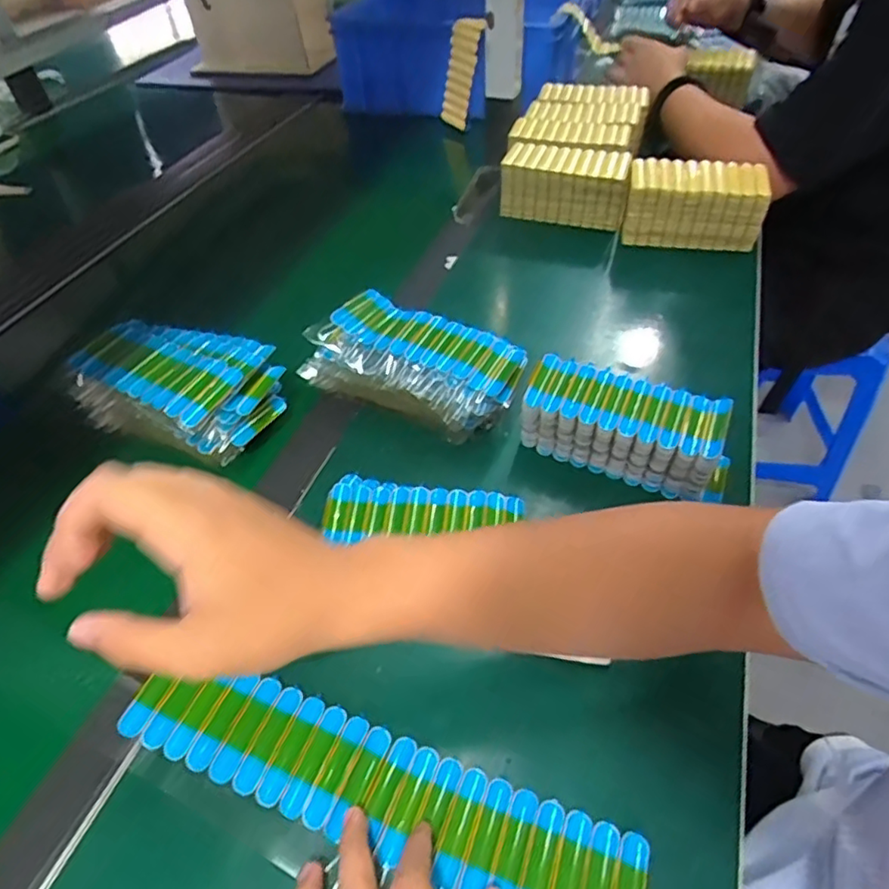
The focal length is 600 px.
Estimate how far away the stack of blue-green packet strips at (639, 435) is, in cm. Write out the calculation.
Edge pixels: (521, 408), (729, 460)
Actual span ≈ 17.8 cm
Apparent span = √((729 − 521)² + (460 − 408)²) = 214 px
Distance from the camera = focal length × actual span / apparent span = 600 × 17.8 / 214 = 49.9 cm
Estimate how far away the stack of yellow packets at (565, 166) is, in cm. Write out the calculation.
Edge pixels: (505, 154), (636, 154)
Actual span ≈ 18.3 cm
Apparent span = 636 − 505 = 131 px
Distance from the camera = focal length × actual span / apparent span = 600 × 18.3 / 131 = 83.8 cm
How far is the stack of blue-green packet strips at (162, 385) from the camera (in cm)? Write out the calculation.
Edge pixels: (76, 352), (279, 416)
Actual span ≈ 18.8 cm
Apparent span = √((279 − 76)² + (416 − 352)²) = 213 px
Distance from the camera = focal length × actual span / apparent span = 600 × 18.8 / 213 = 53.0 cm
